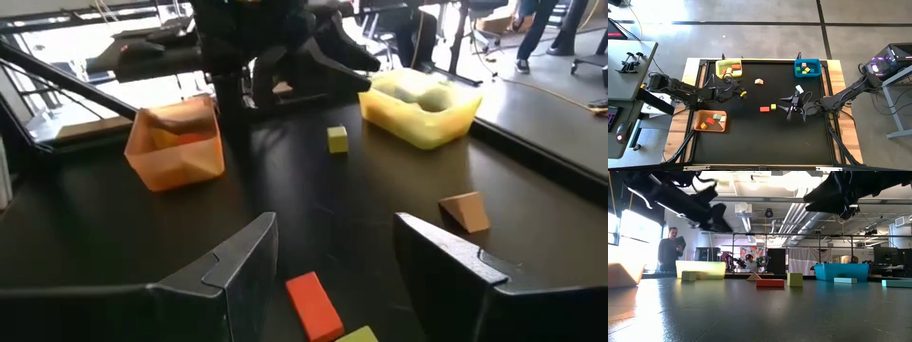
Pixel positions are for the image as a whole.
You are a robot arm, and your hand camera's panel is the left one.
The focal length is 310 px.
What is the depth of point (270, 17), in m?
0.30
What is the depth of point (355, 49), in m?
0.33
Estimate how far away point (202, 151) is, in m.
0.43
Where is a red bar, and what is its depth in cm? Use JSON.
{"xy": [310, 302], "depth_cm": 27.1}
